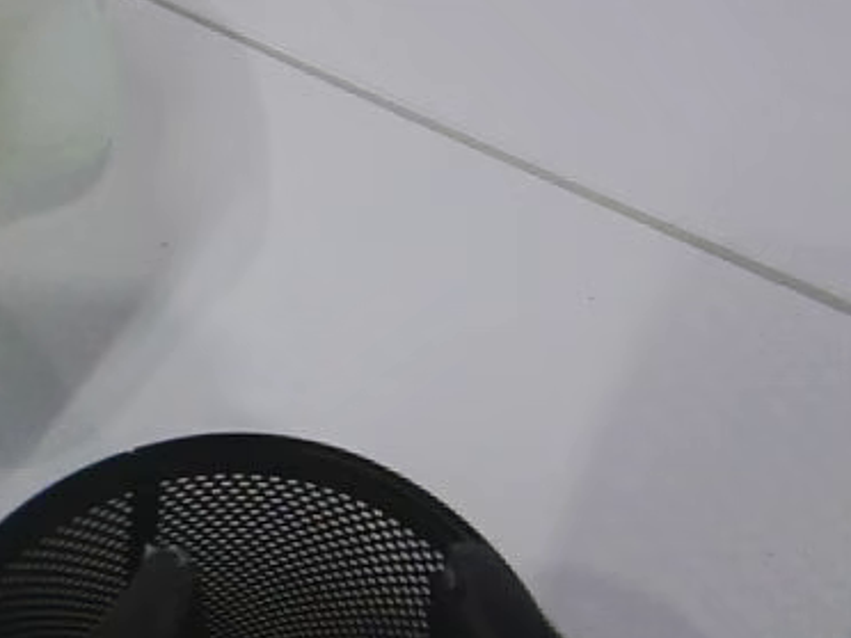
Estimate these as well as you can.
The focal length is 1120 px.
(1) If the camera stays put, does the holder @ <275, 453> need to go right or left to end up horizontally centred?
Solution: Right.
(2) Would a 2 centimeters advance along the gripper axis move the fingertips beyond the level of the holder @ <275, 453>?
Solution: No.
